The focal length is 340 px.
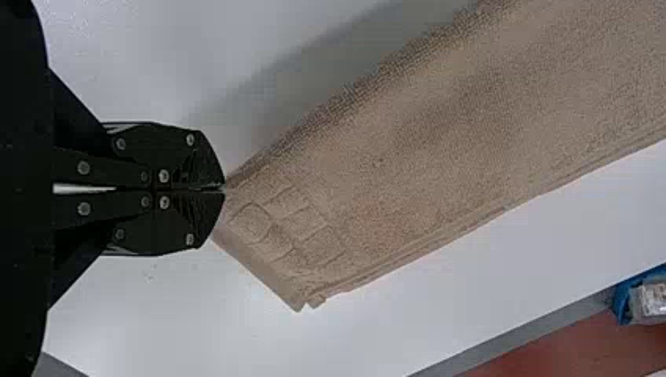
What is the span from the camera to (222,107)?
0.217m

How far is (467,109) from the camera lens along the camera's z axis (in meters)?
0.226

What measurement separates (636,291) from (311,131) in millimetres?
1979

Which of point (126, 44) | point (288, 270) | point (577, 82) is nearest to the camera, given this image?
point (126, 44)

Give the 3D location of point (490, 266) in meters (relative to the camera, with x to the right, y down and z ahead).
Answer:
(0.140, 0.073, 0.311)

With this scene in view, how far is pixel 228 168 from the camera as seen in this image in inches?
9.36

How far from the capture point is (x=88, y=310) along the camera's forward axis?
286 mm

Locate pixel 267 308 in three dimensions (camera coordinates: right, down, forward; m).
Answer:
(-0.064, 0.110, 0.307)

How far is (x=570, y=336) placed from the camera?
1.820m

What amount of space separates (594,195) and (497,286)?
116mm

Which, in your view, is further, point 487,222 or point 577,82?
point 487,222

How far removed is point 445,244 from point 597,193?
0.444 feet

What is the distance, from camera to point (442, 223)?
27.2 centimetres

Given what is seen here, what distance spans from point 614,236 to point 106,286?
1.466 feet

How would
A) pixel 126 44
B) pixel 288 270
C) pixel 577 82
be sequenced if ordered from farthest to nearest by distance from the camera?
1. pixel 288 270
2. pixel 577 82
3. pixel 126 44

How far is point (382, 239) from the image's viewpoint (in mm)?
273

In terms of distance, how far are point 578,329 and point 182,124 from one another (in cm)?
224.0

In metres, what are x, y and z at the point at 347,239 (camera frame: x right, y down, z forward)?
(0.008, 0.041, 0.268)

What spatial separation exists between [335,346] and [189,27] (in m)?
0.304

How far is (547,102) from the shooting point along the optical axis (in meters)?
0.229

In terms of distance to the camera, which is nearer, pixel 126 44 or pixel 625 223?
pixel 126 44

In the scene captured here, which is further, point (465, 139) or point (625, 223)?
point (625, 223)

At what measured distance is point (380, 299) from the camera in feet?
1.040
